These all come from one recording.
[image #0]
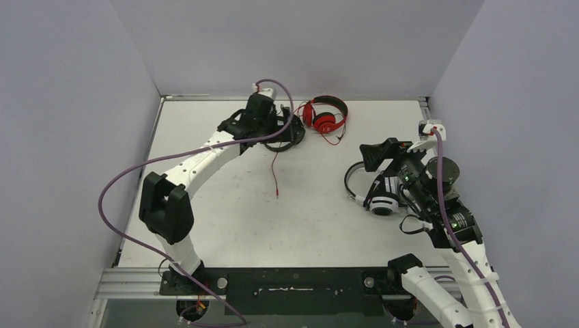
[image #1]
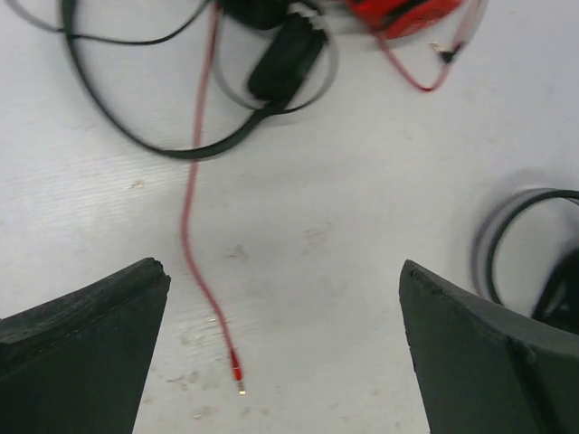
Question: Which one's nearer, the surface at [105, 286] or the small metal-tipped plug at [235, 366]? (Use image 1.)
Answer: surface at [105, 286]

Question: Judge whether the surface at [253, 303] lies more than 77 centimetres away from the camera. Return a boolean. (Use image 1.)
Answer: False

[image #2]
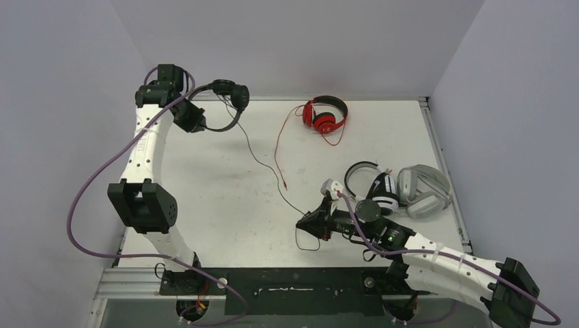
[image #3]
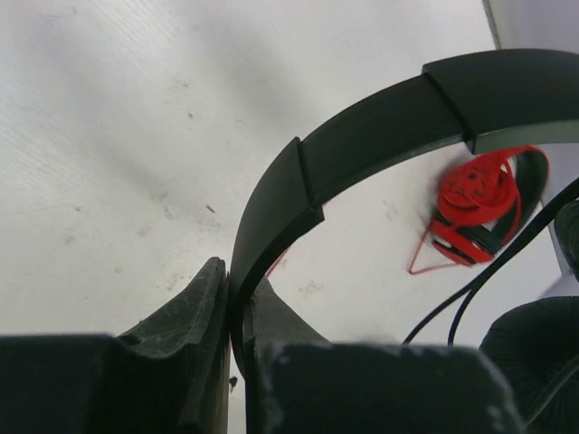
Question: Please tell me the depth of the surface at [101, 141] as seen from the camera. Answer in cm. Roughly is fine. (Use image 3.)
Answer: 32

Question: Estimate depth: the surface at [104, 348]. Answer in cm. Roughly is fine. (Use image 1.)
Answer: 10

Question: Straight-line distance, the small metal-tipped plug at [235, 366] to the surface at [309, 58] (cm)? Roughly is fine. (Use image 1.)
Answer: 25

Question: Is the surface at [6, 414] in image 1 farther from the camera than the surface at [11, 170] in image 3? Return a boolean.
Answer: False

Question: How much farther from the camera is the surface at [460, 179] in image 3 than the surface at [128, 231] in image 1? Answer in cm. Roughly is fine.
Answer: 20

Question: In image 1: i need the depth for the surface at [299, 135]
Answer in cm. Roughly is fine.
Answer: 33

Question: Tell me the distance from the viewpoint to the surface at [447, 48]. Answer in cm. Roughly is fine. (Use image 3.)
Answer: 44

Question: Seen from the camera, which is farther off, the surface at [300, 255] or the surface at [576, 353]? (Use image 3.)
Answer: surface at [300, 255]

